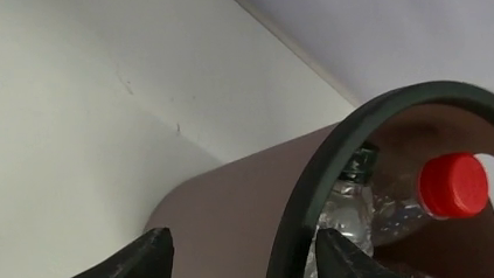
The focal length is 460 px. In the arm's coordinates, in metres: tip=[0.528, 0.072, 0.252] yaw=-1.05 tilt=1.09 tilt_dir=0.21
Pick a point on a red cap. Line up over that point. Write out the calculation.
Red cap: pixel (452, 181)
Spot straight below the gripper: (98, 240)
Error right in the image ≈ 0.118 m
Error up in the image ≈ 0.026 m
Image right, in the arm's axes = (cos(yaw), sin(yaw)) = (cos(-1.05), sin(-1.05)) = (0.498, -0.867)
Image up, in the arm's axes = (-sin(yaw), cos(yaw)) = (0.867, 0.498)
Move = error right × image right + error up × image up = 0.118 × (0.498, -0.867) + 0.026 × (0.867, 0.498) = (0.081, -0.089) m
New position = tip + move = (0.528, 0.072) + (0.081, -0.089) = (0.609, -0.017) m
Length of the move = √(0.081² + (-0.089)²) = 0.120 m
Lined up before the move (within 0.02 m)? 0.120 ≥ 0.02, so no
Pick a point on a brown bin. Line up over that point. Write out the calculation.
Brown bin: pixel (239, 221)
Spot straight below the gripper: (98, 240)
Error right in the image ≈ 0.030 m
Error up in the image ≈ 0.008 m
Image right, in the arm's axes = (cos(yaw), sin(yaw)) = (cos(-1.05), sin(-1.05)) = (0.498, -0.867)
Image up, in the arm's axes = (-sin(yaw), cos(yaw)) = (0.867, 0.498)
Move = error right × image right + error up × image up = 0.030 × (0.498, -0.867) + 0.008 × (0.867, 0.498) = (0.022, -0.022) m
New position = tip + move = (0.528, 0.072) + (0.022, -0.022) = (0.550, 0.050) m
Length of the move = √(0.022² + (-0.022)²) = 0.031 m
Lined up before the move (within 0.02 m)? 0.031 ≥ 0.02, so no
